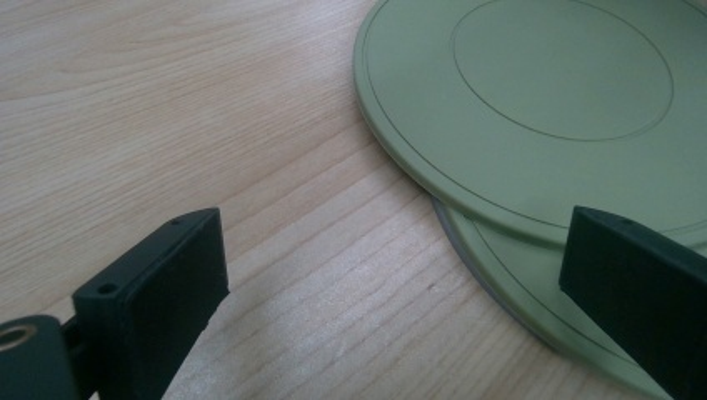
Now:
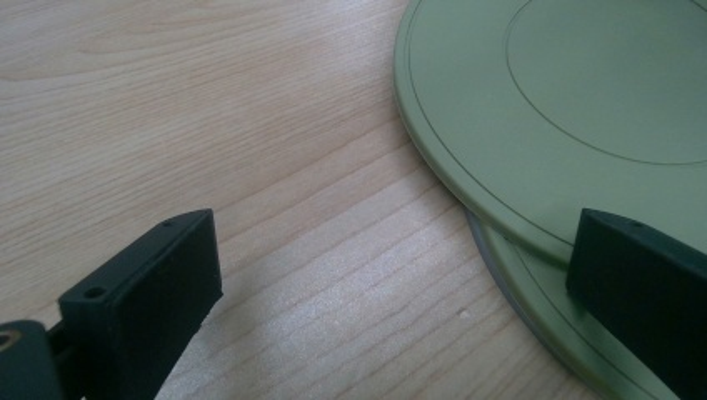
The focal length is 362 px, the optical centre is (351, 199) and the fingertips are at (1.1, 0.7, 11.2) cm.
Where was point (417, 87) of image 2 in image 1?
[380, 89]
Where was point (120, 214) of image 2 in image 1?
[109, 220]
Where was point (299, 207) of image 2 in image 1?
[279, 203]
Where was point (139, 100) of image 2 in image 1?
[121, 114]
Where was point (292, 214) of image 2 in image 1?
[273, 210]
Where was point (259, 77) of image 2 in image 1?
[235, 87]
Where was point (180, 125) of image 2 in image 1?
[162, 135]
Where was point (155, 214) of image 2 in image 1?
[143, 218]
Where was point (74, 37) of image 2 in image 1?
[52, 58]
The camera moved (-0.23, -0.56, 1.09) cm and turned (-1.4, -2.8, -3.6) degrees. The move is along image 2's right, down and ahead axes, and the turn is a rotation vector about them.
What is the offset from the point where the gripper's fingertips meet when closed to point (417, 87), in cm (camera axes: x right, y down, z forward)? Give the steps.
In image 1: (380, 89)
Lens distortion: small
Without the rotation = (380, 89) rotated by (1.4, 2.8, 3.6) degrees = (405, 81)
Disparity in x = 405 - 417 = -12 px
Pixels from centre = 405 - 351 = 54 px
Depth = (focal length * move right - pixels from centre * move ahead) / disparity = (362 * (-0.23) - 54 * 1.09) / (-12) = (-83.26 - 58.86) / (-12) = -142.12 / (-12) = 11.8 cm
Right of the camera = (x - centre x) * depth / focal length = (417 - 351) * 11.8 / 362 = 2.2 cm
Down from the camera = (y - centre y) * depth / focal length = (87 - 199) * 11.8 / 362 = -3.7 cm
From the fingertips = (right, down, depth) - fingertips = (2.2, -3.7, 11.8) - (1.1, 0.7, 11.2) = (1.1, -4.4, 0.6) cm
Between the fingers? no
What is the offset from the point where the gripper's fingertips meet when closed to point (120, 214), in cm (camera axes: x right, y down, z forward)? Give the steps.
In image 1: (109, 220)
Lens distortion: small
Without the rotation = (109, 220) rotated by (1.4, 2.8, 3.6) degrees = (133, 196)
Disparity in y = 196 - 214 = -18 px
Pixels from centre = 196 - 199 = -3 px
Depth = (focal length * move down - pixels from centre * move ahead) / disparity = (362 * (-0.56) - (-3) * 1.09) / (-18) = (-202.72 - (-3.27)) / (-18) = -199.45 / (-18) = 11.1 cm
Right of the camera = (x - centre x) * depth / focal length = (120 - 351) * 11.1 / 362 = -7.1 cm
Down from the camera = (y - centre y) * depth / focal length = (214 - 199) * 11.1 / 362 = 0.5 cm
From the fingertips = (right, down, depth) - fingertips = (-7.1, 0.5, 11.1) - (1.1, 0.7, 11.2) = (-8.2, -0.2, -0.1) cm
Between the fingers? no
